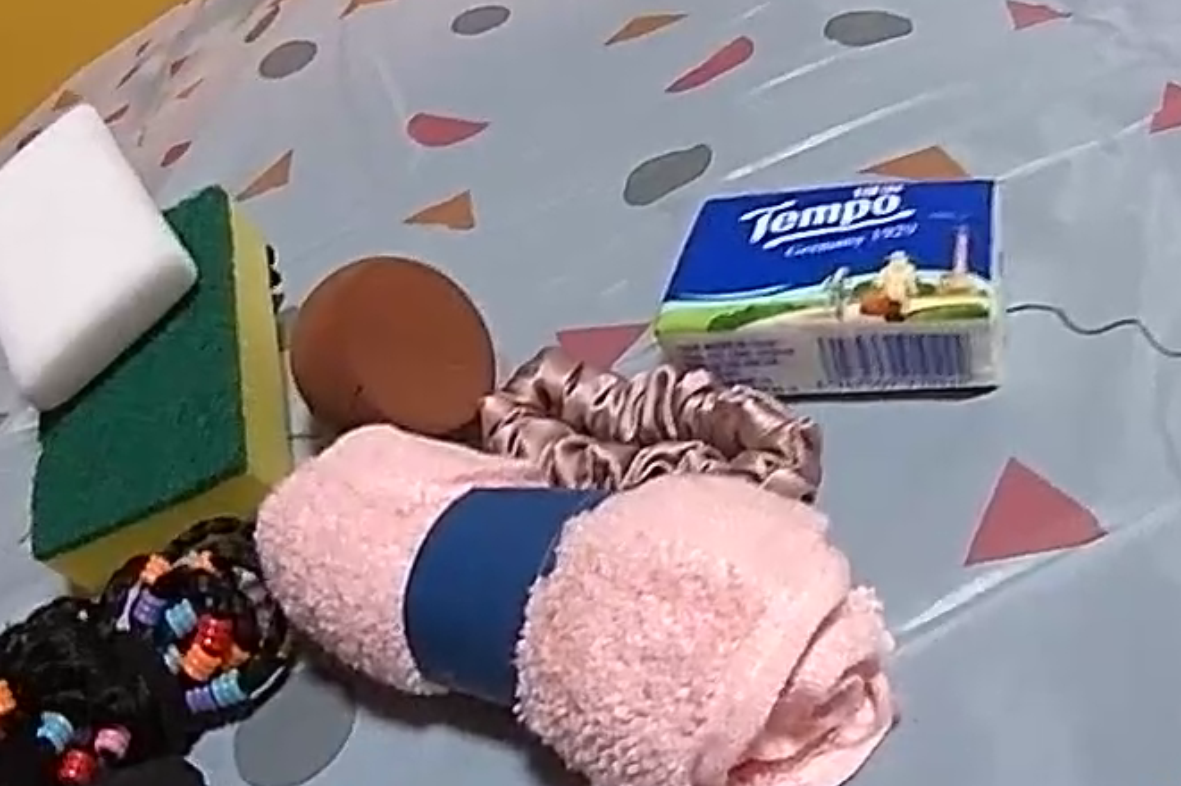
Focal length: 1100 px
[INFO] the blue Tempo tissue pack physical width: 0.072 m.
[INFO] nearer of the blue Tempo tissue pack and the pink rolled towel: The pink rolled towel.
[INFO] measured distance the blue Tempo tissue pack near (847, 288) to the pink rolled towel near (649, 617): 0.099 m.
[INFO] the pink scrunchie near (649, 418) ↔ the hairpiece near (131, 651) distance: 0.119 m.
